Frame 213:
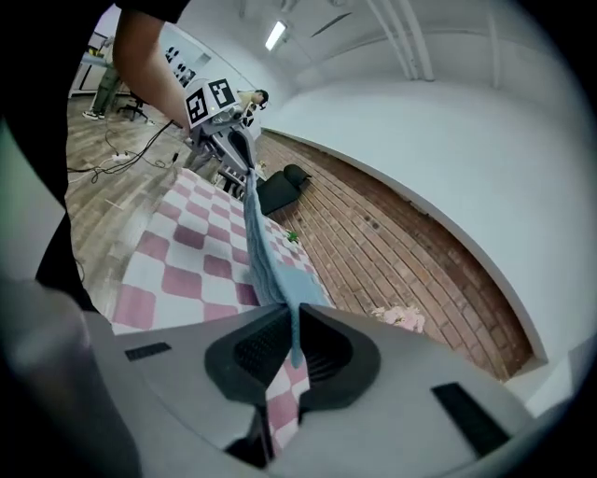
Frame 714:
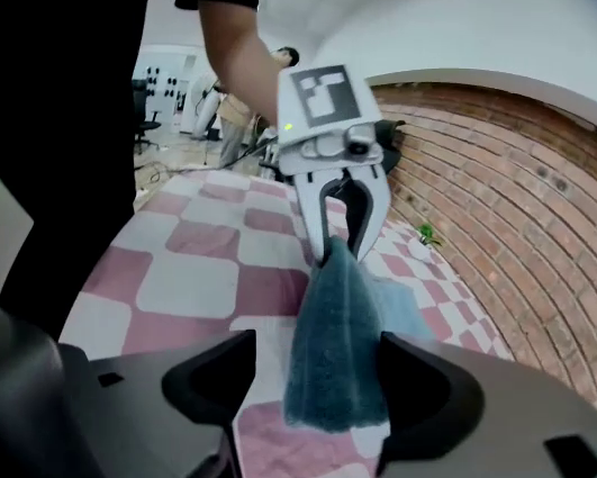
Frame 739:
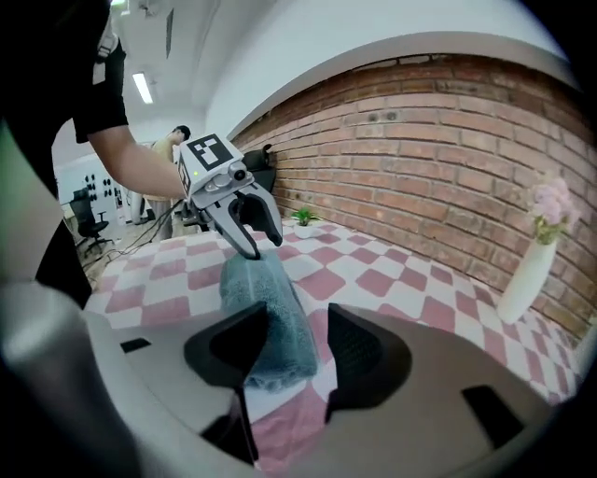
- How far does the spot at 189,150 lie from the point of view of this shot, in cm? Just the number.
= 14.1
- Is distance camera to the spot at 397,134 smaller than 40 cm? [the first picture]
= no
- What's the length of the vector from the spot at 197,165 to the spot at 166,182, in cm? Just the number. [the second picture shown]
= 12.1
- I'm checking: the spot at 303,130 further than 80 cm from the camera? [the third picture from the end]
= yes
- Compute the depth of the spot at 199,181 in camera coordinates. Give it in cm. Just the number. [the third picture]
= 15.3
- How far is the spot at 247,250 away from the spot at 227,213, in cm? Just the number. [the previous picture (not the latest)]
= 8.5
